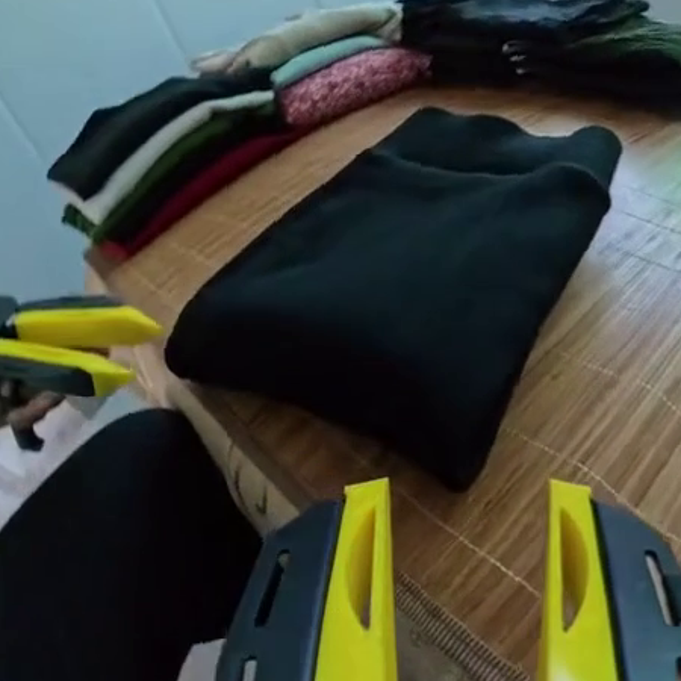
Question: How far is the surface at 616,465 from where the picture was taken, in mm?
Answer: The range from the camera to the surface at 616,465 is 206 millimeters.

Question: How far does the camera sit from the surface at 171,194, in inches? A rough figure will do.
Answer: From the lens, the surface at 171,194 is about 33 inches away.

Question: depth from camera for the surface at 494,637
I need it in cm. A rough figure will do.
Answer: The distance between the lens and the surface at 494,637 is 17 centimeters.

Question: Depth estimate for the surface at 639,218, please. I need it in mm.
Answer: Looking through the camera, the surface at 639,218 is about 379 millimeters away.

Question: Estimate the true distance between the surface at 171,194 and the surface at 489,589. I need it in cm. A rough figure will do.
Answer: distance from the surface at 171,194 to the surface at 489,589 is roughly 89 centimeters

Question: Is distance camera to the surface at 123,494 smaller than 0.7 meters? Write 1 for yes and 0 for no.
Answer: 1

